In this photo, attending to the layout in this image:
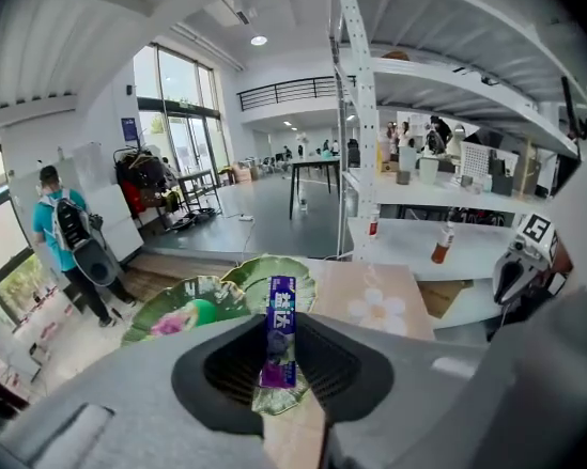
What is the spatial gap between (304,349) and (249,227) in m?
2.14

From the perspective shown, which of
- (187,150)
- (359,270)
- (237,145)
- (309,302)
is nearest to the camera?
(309,302)

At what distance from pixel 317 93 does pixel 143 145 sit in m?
5.62

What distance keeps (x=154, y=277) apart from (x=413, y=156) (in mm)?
2494

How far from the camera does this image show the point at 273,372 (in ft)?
0.29

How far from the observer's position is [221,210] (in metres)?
2.85

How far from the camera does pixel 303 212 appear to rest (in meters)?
2.42

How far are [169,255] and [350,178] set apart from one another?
7.221 ft

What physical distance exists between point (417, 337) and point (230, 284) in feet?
1.53

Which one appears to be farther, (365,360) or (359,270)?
(359,270)

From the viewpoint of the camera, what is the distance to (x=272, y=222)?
86.05 inches

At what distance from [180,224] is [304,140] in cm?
233.7

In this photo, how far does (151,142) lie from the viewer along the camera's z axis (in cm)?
248.5

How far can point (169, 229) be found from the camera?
2261 mm

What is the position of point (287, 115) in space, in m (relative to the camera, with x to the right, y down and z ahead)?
(-0.179, -4.319, 5.098)

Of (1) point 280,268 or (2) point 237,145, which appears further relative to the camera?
(2) point 237,145

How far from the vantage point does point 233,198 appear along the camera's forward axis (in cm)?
352.2

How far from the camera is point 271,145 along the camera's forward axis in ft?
18.47

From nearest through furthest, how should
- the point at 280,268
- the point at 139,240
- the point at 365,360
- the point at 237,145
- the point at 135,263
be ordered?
the point at 365,360 < the point at 280,268 < the point at 135,263 < the point at 139,240 < the point at 237,145

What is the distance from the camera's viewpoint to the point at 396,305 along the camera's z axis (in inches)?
16.56

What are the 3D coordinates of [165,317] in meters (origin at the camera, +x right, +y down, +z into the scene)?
(-0.139, 0.092, 0.134)

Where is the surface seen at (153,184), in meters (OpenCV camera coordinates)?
(-2.213, -0.811, 1.986)

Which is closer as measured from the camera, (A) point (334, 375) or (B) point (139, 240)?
(A) point (334, 375)
